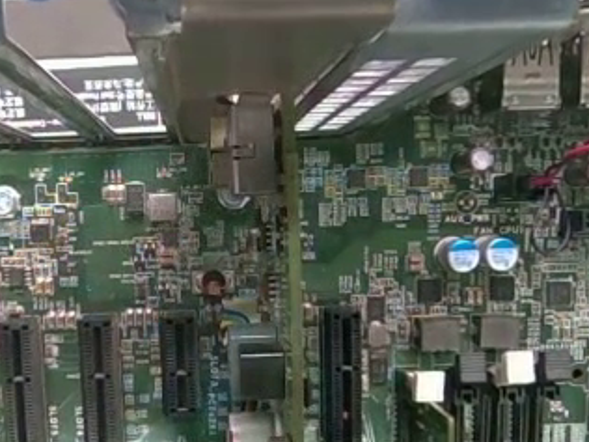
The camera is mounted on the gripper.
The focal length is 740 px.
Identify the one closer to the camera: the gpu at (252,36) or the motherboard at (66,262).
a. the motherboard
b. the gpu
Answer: b. the gpu
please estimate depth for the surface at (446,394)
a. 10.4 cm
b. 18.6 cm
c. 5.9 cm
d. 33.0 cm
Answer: b. 18.6 cm
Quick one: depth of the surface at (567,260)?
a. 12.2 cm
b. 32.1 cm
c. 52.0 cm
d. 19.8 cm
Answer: d. 19.8 cm
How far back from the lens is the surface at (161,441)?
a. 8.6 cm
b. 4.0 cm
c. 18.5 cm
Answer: c. 18.5 cm
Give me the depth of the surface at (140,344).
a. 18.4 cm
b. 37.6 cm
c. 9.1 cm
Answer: a. 18.4 cm
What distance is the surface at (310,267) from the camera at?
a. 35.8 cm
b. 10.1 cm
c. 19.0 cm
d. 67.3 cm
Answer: c. 19.0 cm
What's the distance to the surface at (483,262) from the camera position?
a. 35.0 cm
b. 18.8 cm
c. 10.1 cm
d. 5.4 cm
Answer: b. 18.8 cm
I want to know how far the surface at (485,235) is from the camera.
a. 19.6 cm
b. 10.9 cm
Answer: a. 19.6 cm
